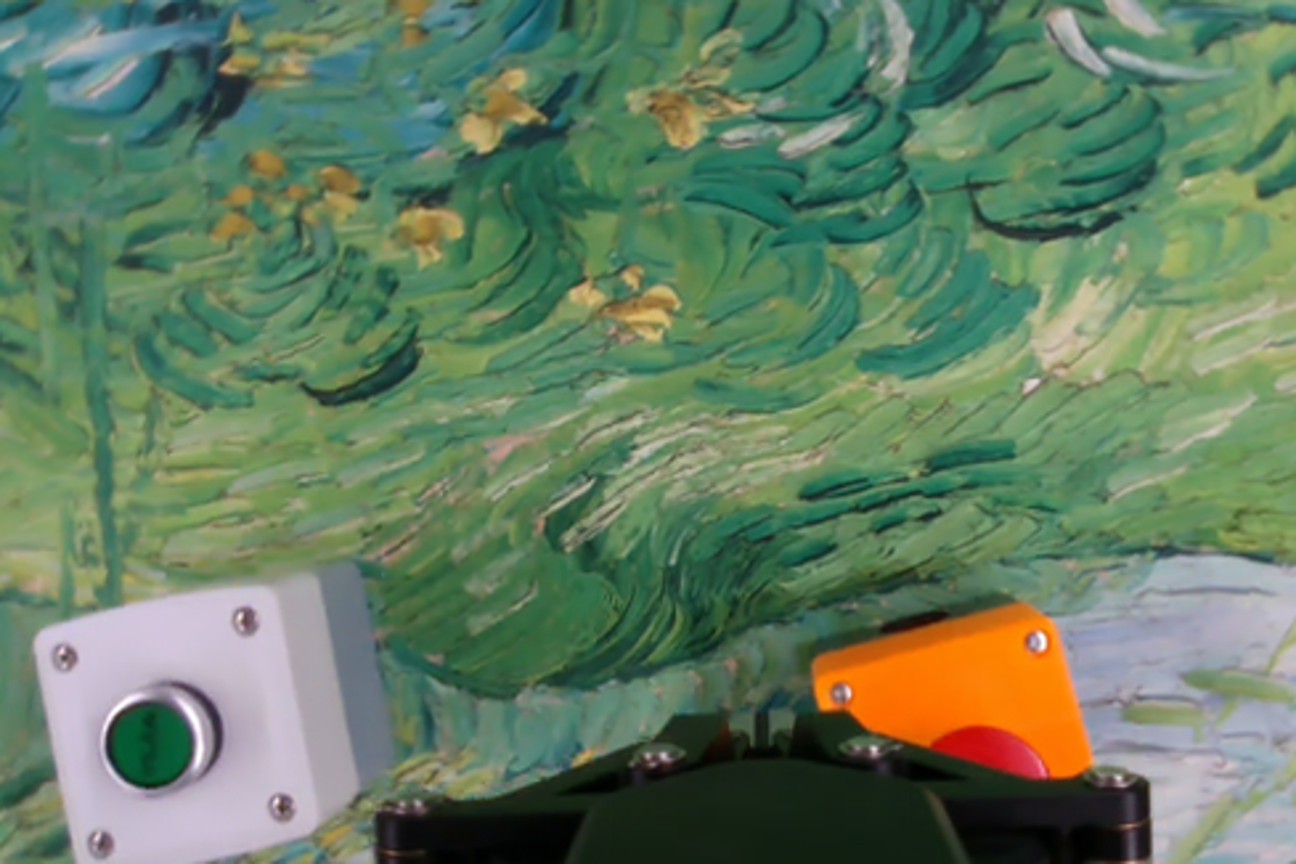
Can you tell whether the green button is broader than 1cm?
yes
